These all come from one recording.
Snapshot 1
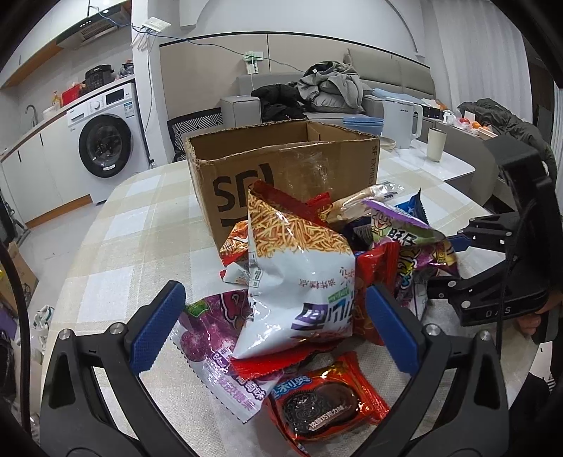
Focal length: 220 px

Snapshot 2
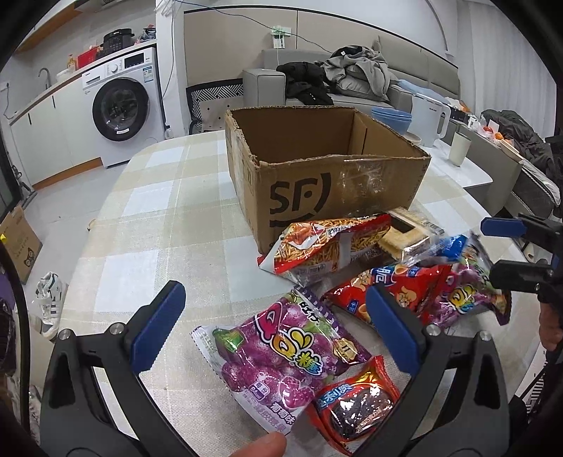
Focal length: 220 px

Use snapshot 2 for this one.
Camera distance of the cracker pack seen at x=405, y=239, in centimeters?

19.3 centimetres

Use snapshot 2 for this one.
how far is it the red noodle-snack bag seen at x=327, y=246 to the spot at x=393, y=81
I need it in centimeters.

235.4 centimetres

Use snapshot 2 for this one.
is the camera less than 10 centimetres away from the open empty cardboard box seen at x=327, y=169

nope

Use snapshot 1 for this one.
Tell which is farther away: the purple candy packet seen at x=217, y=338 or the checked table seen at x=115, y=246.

the checked table

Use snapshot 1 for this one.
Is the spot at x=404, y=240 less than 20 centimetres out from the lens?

yep

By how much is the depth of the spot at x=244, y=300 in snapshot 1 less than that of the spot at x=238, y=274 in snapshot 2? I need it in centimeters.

8.3 centimetres

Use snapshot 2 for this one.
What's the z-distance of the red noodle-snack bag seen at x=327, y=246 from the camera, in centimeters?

17.5 centimetres

